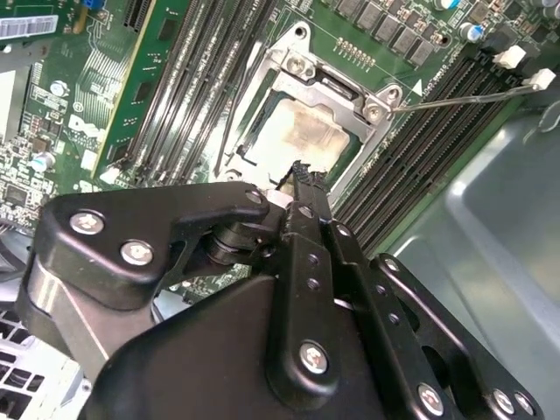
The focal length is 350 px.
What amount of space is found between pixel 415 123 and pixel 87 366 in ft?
0.583

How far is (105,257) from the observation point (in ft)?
0.210

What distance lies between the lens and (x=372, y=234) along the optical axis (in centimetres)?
22.1

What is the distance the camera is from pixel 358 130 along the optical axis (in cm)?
18.1

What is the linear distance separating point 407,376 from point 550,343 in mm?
94

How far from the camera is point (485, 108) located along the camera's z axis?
0.180 metres

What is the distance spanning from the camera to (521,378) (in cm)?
12.8

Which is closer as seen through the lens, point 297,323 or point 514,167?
point 297,323

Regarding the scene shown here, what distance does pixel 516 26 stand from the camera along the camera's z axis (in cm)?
16.2

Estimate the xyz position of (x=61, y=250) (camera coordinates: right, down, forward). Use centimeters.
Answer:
(-4.0, 0.8, 6.4)

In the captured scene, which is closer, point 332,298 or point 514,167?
point 332,298

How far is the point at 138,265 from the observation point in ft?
0.218

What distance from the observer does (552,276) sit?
135 millimetres

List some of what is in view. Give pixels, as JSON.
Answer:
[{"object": "thin lever", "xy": [463, 101]}]

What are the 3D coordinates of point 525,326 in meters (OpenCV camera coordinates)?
(0.097, 0.046, 0.134)

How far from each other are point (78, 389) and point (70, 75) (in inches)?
6.45

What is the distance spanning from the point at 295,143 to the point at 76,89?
115 mm

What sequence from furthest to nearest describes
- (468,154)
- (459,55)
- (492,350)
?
(468,154), (459,55), (492,350)
